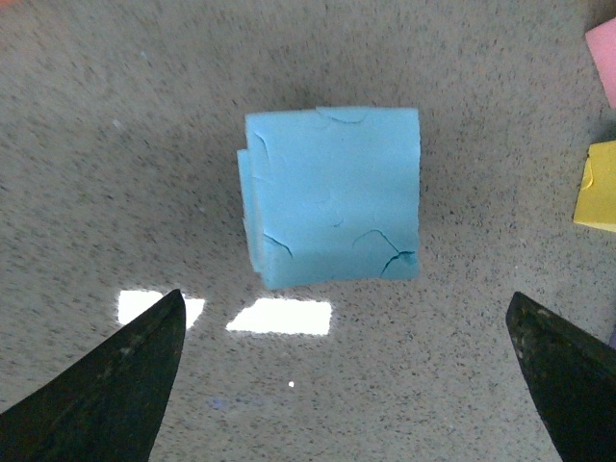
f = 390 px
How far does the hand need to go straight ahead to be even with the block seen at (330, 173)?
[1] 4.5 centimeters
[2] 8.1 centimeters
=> [1]
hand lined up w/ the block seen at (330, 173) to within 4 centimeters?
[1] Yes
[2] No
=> [1]
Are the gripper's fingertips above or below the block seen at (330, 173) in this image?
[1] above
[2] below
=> [2]
